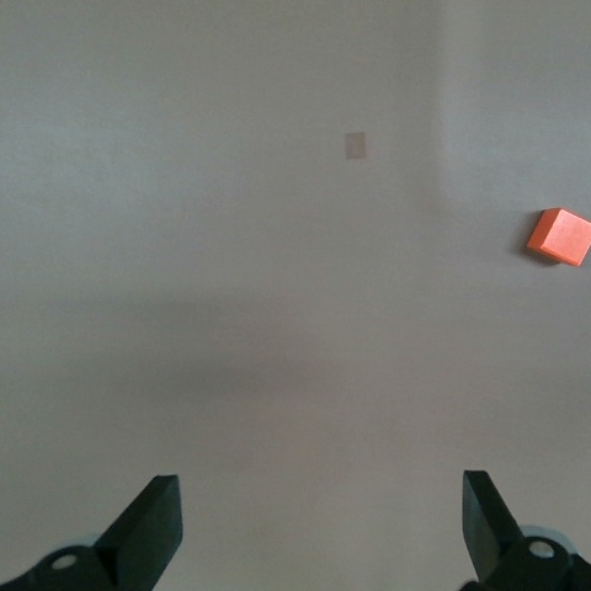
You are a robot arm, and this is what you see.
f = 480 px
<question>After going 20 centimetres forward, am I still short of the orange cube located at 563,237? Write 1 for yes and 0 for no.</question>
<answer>1</answer>
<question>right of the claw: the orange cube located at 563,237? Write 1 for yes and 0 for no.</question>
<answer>1</answer>
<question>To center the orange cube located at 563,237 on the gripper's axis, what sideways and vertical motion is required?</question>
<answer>23.8 centimetres right / 10.0 centimetres up</answer>
